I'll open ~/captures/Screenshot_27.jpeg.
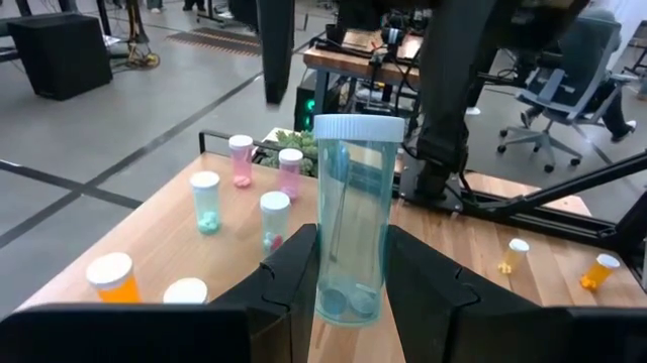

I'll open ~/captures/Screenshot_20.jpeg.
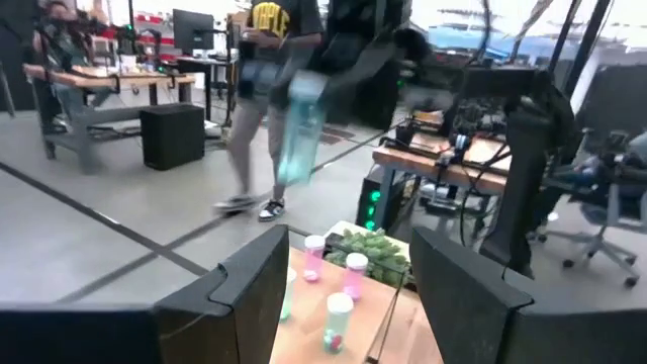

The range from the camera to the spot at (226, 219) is 2.47 m.
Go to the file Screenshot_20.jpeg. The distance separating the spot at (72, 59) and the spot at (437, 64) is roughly 3.56 m.
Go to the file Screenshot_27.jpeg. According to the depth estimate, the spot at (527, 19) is 0.15 m from the camera.
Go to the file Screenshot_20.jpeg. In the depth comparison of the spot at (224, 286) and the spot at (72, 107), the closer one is the spot at (224, 286).
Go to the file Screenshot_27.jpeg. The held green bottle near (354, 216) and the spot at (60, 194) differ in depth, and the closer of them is the held green bottle near (354, 216).
